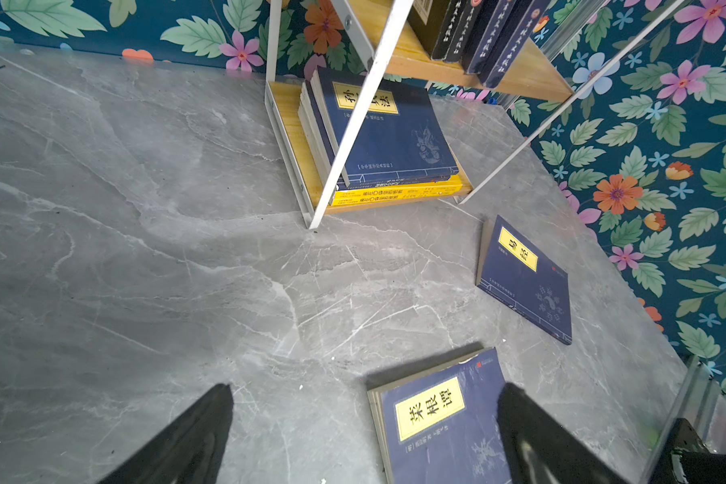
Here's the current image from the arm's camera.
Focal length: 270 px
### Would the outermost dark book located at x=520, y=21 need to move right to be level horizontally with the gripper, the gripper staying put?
No.

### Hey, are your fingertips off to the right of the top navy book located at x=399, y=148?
No.

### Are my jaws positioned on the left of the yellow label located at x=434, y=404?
Yes.

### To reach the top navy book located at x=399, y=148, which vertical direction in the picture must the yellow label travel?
up

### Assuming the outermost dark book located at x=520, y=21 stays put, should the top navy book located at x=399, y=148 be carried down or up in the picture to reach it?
up

